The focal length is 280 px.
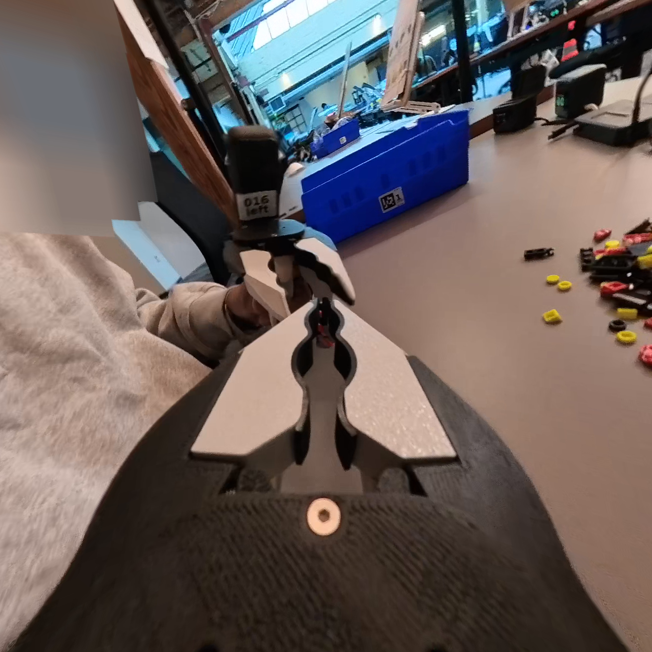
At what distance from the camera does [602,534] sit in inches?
4.46

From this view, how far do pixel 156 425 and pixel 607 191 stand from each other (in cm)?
43.4

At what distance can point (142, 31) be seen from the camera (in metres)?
1.389

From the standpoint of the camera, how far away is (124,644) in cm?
3.7

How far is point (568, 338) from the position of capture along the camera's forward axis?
7.26 inches

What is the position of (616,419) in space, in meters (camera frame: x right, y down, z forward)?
(0.148, 0.048, 0.140)

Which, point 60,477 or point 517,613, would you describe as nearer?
point 517,613

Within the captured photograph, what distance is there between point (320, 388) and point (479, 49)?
5.505 meters

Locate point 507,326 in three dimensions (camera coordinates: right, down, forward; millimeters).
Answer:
(140, 0, 212)

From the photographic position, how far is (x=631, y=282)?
0.191 meters

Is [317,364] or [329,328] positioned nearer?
[329,328]

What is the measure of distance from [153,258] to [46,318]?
4.444 m

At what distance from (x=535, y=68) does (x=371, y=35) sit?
20.944 feet

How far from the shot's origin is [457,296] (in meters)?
0.262

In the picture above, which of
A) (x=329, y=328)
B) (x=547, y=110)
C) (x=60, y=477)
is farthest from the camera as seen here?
(x=547, y=110)

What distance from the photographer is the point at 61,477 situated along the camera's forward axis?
167 millimetres

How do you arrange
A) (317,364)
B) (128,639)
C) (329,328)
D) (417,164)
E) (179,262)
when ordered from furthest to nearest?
(179,262) → (417,164) → (317,364) → (329,328) → (128,639)

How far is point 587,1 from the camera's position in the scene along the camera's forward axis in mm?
1544

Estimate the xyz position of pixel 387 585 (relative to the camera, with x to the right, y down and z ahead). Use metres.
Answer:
(0.009, 0.040, 0.042)

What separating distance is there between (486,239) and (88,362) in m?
0.413

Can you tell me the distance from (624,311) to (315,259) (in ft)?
0.700

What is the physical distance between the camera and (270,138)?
0.234 meters

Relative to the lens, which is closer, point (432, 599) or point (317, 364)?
point (432, 599)
